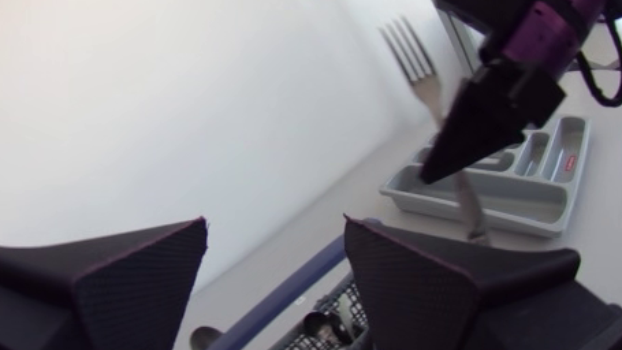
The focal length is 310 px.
pixel (324, 338) z-depth (inches): 11.5
range to pixel (160, 146) (inches): 25.1
depth of pixel (346, 32) (inches): 33.3
depth to pixel (274, 233) (inches): 30.9
Euclidean pixel (311, 21)–pixel (346, 32) (inches): 4.8
nearer to lens (pixel (311, 21) / pixel (29, 123)): pixel (29, 123)
